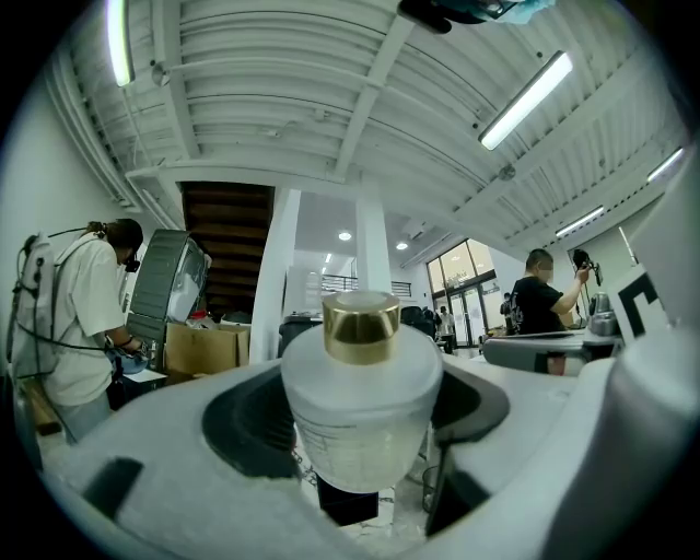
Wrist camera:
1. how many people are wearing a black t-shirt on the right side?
just one
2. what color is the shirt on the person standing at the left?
their shirt is white.
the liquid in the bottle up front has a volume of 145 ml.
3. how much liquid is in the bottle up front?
it holds 145 ml of liquid.
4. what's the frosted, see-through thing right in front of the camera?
it's a bottle with a shiny cap.
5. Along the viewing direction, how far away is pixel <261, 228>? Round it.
2.1 m
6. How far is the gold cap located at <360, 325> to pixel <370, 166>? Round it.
2.0 m
